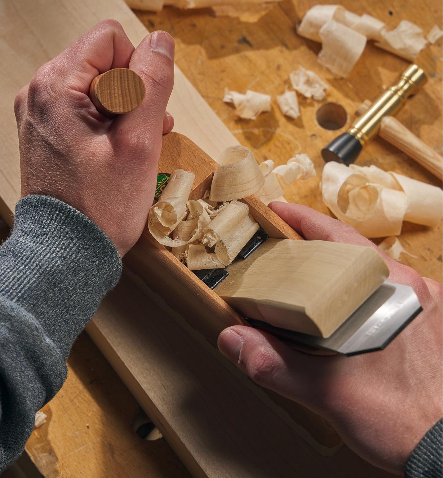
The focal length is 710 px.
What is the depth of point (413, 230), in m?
0.548
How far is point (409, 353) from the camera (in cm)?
39.2
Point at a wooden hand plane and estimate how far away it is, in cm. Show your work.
Pixel: (279, 278)
Edges: (146, 228), (403, 326)
Apparent size = sqrt((403 - 146)^2 + (326 - 228)^2) = 275 px
True size: about 14.1 cm
Depth = focal length * true size / apparent size = 710 * 14.1 / 275 = 36.4 cm
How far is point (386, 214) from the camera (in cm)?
51.6
